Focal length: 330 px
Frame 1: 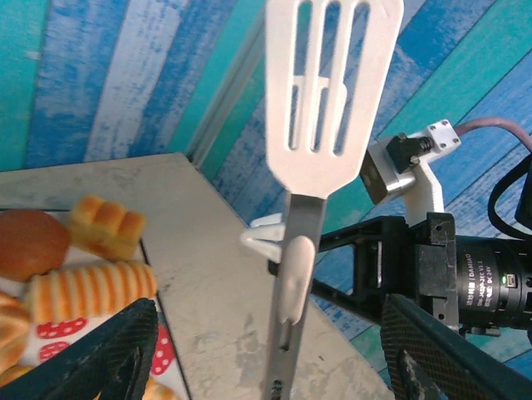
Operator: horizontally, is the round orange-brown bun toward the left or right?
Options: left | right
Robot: left
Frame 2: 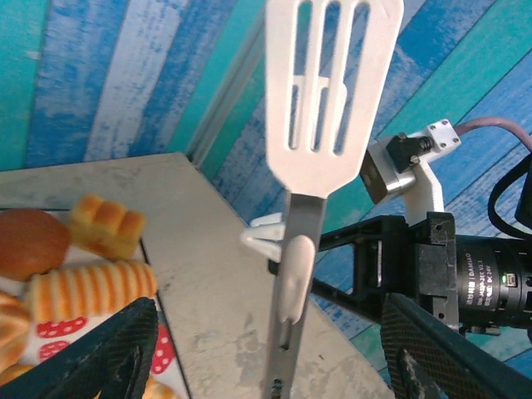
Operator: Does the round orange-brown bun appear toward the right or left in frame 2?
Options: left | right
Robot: left
